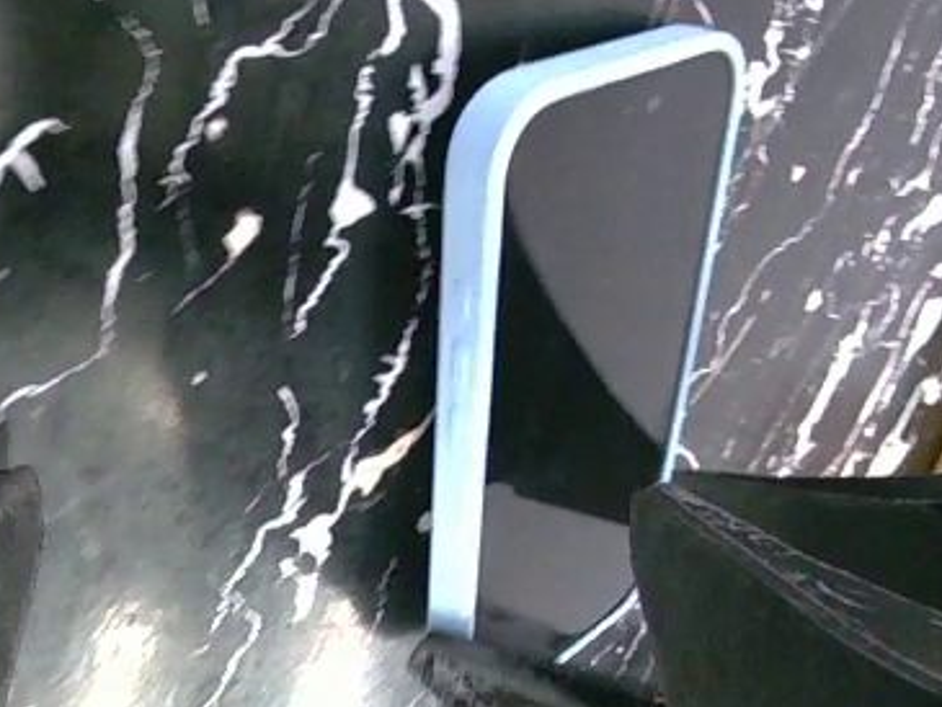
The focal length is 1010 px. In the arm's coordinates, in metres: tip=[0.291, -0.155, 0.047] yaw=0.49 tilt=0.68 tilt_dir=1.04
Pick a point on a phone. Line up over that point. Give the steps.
Phone: at (592, 156)
Going straight down, the gripper lands at: (223, 394)
Error right in the image ≈ 0.068 m
Error up in the image ≈ 0.035 m
Image right, in the arm's axes = (cos(yaw), sin(yaw)) = (cos(0.49), sin(0.49)) = (0.882, 0.471)
Image up, in the arm's axes = (-sin(yaw), cos(yaw)) = (-0.471, 0.882)
Move = error right × image right + error up × image up = 0.068 × (0.882, 0.471) + 0.035 × (-0.471, 0.882) = (0.043, 0.063) m
New position = tip + move = (0.291, -0.155) + (0.043, 0.063) = (0.334, -0.092) m
Length of the move = √(0.043² + 0.063²) = 0.076 m
Lined up before the move (within 0.02 m)? 0.076 ≥ 0.02, so no
